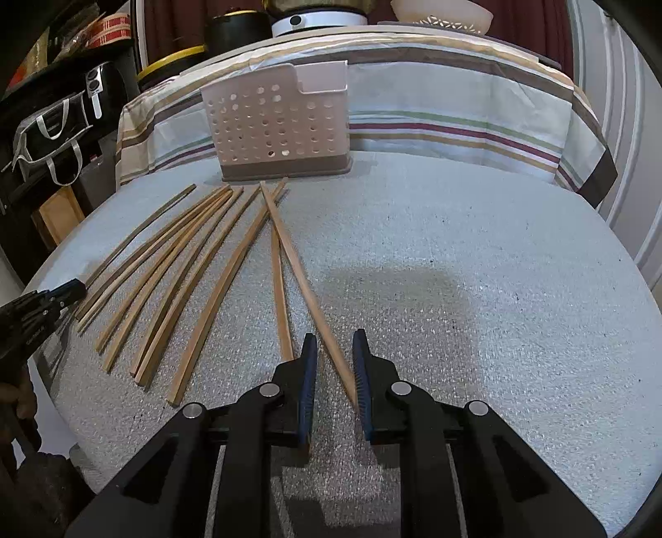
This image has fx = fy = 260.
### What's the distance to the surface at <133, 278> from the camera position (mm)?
Approx. 184 millimetres.

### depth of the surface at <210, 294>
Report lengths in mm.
Approx. 160 millimetres.

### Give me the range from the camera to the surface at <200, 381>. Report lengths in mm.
Approx. 116 millimetres.

